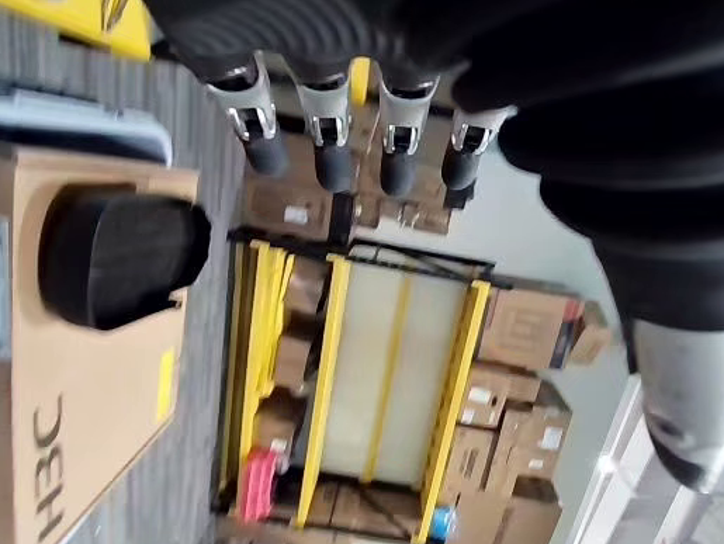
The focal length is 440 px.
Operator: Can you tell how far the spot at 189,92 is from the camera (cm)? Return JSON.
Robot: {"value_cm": 170.3}
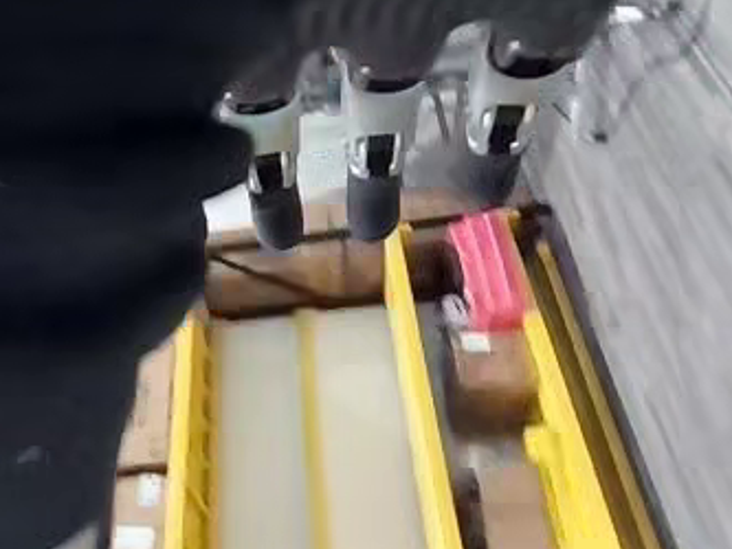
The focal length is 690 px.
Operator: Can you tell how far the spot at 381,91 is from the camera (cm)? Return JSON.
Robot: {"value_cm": 14.2}
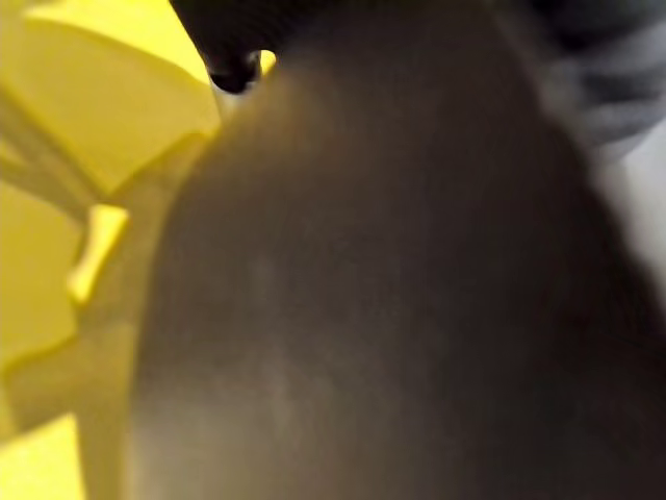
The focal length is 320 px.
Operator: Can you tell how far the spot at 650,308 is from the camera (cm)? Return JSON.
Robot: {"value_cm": 4.7}
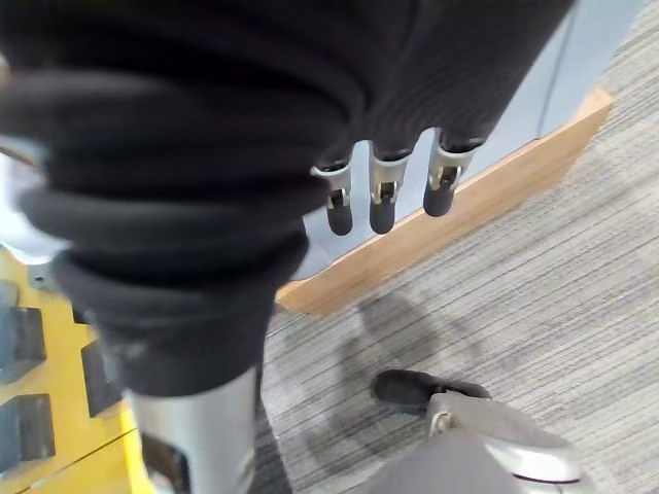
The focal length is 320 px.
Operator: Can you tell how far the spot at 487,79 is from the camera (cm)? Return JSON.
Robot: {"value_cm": 8.4}
